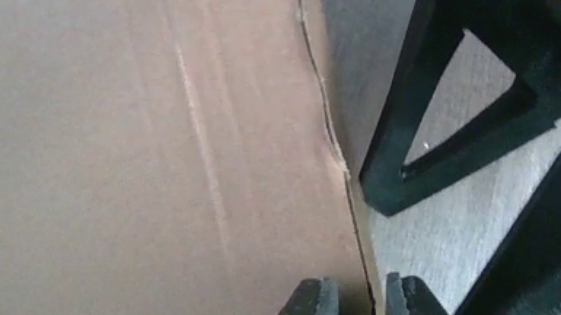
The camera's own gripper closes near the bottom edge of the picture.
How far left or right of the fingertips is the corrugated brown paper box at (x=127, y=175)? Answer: 5.3 centimetres to the left
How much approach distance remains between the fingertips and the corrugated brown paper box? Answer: Around 3.8 centimetres
